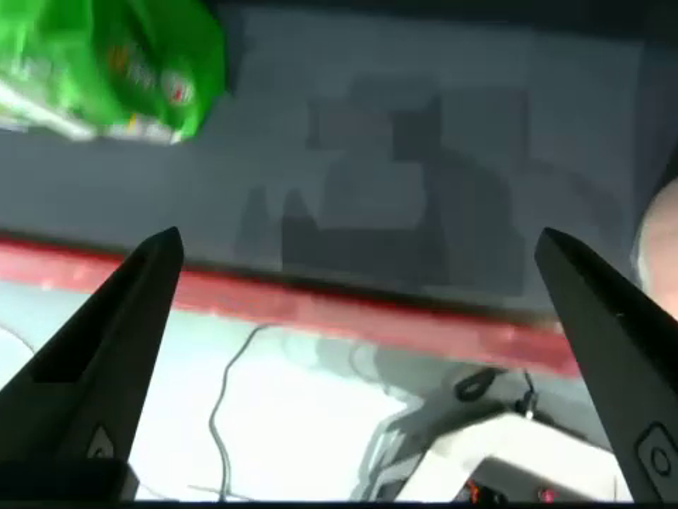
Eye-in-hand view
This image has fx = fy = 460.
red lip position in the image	<298, 289>
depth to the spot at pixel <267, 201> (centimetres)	22.4
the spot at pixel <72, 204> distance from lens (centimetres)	23.2
